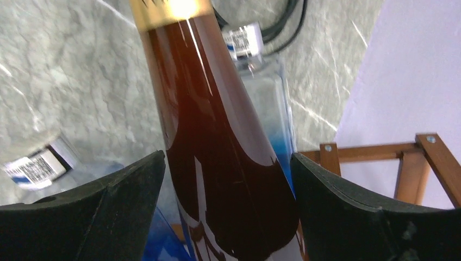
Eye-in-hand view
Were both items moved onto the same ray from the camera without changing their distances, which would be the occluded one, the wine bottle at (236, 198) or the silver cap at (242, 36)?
the silver cap
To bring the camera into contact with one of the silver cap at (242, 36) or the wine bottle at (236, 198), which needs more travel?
the silver cap
